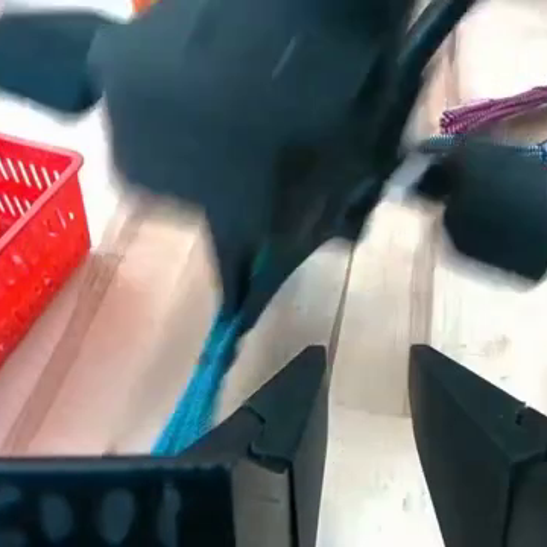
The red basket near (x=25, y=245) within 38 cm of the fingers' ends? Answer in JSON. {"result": true}
